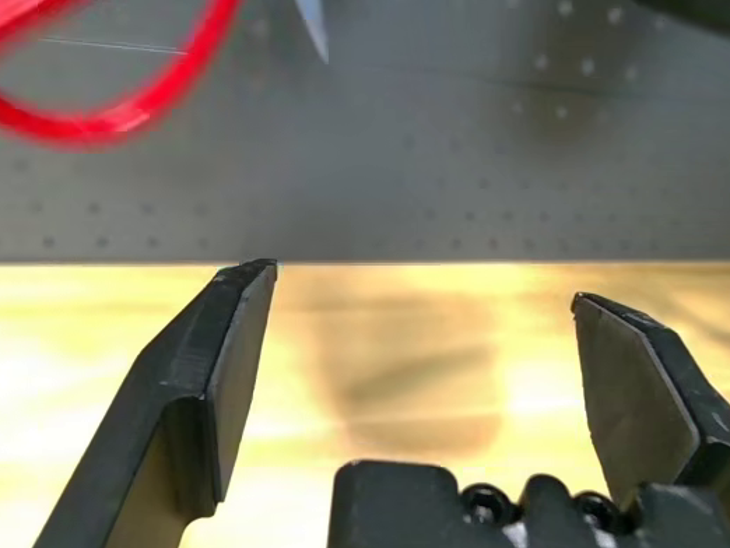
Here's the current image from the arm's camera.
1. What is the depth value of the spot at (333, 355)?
Around 27 cm.
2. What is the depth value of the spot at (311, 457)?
Around 24 cm.
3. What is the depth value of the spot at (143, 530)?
Around 7 cm.
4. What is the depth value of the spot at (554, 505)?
Around 6 cm.
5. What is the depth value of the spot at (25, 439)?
Around 23 cm.
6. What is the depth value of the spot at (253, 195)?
Around 26 cm.
